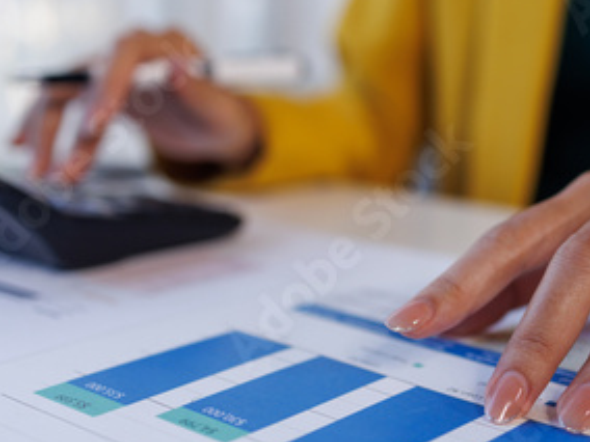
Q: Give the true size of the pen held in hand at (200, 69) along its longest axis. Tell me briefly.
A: Somewhere around 13.5 cm.
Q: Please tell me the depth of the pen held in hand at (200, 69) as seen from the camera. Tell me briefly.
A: Depth: 70.4 cm.
